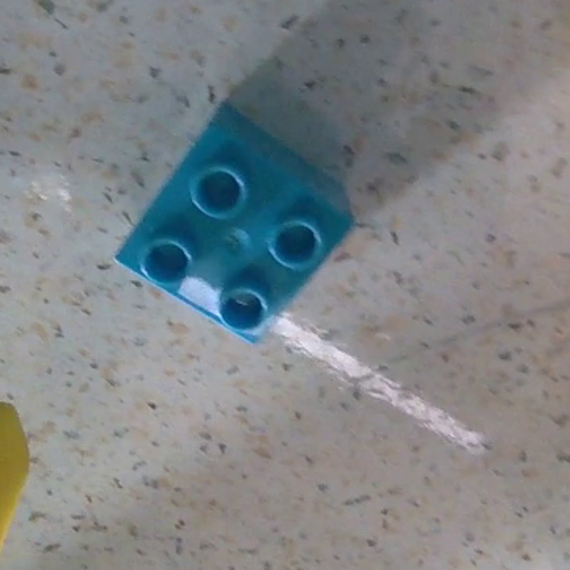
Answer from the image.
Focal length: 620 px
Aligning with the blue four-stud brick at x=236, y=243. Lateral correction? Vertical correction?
16 mm left, then 19 mm up.

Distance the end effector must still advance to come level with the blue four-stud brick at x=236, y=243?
27 mm.

